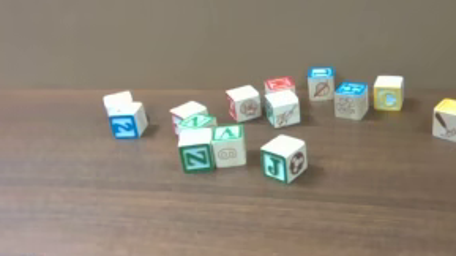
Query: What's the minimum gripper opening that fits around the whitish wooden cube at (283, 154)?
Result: Roughly 42 mm
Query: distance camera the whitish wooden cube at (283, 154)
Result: Roughly 455 mm
